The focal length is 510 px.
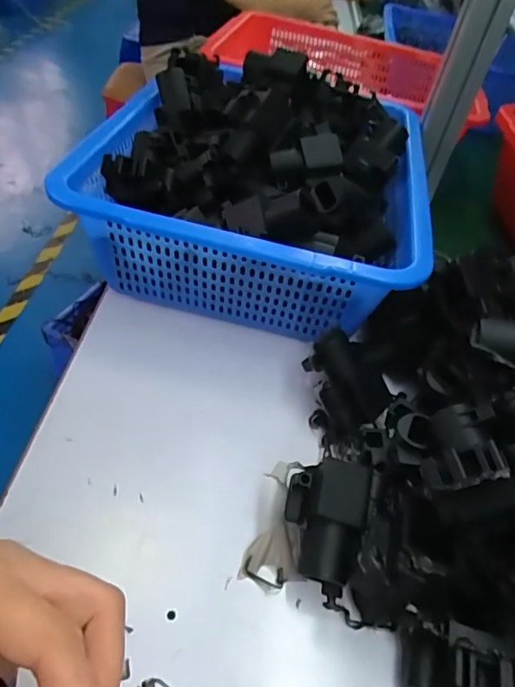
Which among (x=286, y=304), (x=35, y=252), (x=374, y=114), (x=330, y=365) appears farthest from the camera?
(x=35, y=252)

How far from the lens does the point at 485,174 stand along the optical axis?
100.1cm

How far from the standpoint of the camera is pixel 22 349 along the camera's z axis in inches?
56.18

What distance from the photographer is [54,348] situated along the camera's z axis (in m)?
1.275

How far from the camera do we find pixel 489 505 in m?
0.277

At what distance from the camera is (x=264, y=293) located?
42.3cm

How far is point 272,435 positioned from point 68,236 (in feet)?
5.458

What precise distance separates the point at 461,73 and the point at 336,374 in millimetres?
373

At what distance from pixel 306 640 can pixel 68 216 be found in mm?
1829

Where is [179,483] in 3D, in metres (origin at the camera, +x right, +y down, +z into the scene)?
(-0.054, 0.097, 0.355)

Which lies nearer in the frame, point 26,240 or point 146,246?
point 146,246

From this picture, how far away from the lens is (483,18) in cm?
49.6

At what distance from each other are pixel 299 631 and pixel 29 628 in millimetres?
189

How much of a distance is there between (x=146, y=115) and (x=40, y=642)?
0.501 metres

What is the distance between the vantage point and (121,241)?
41.3 centimetres

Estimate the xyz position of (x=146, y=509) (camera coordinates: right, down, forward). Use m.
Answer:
(-0.075, 0.111, 0.343)

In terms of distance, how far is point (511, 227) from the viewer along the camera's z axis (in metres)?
0.728

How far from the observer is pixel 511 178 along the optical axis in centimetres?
66.2

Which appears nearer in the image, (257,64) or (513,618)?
(513,618)

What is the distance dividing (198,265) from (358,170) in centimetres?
20.0

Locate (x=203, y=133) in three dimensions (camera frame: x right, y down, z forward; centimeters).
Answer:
(-5.5, -21.2, 51.6)

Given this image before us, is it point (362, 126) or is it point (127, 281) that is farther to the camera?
point (362, 126)

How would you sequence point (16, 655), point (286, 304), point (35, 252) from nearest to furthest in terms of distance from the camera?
1. point (16, 655)
2. point (286, 304)
3. point (35, 252)
